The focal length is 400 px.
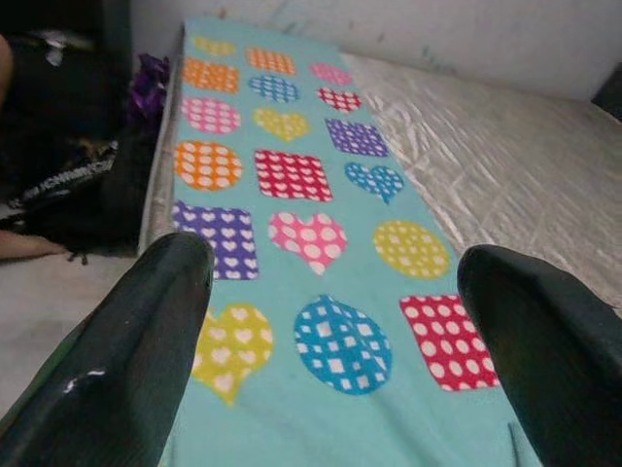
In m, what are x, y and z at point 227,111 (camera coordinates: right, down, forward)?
(-0.179, -0.253, 0.824)

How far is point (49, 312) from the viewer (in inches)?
33.02

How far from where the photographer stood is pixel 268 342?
0.47m

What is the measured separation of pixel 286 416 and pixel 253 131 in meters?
0.56

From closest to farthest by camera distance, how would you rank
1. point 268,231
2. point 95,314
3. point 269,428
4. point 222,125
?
point 95,314 → point 269,428 → point 268,231 → point 222,125

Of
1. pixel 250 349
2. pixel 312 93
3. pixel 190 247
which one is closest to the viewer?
pixel 190 247

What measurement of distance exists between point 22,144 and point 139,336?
1.11 metres

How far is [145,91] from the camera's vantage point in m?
1.07

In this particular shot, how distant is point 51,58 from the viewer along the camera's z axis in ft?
2.87

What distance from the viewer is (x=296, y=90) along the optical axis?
3.231ft

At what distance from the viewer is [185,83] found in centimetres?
85.3

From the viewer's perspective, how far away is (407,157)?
0.90m

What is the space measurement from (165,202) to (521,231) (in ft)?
2.23

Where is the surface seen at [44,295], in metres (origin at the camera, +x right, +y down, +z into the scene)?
(-0.592, 0.139, 0.862)

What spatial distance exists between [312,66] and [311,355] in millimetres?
904

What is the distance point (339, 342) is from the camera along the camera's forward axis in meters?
0.49

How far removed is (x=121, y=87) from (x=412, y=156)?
0.79 m

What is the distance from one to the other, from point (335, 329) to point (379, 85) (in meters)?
0.91

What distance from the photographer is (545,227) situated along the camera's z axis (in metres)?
0.84

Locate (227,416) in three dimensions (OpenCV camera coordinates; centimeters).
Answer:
(-8.6, 18.6, 39.4)

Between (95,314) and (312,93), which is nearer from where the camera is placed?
(95,314)

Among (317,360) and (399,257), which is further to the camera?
(399,257)

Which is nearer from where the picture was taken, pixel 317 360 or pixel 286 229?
pixel 317 360
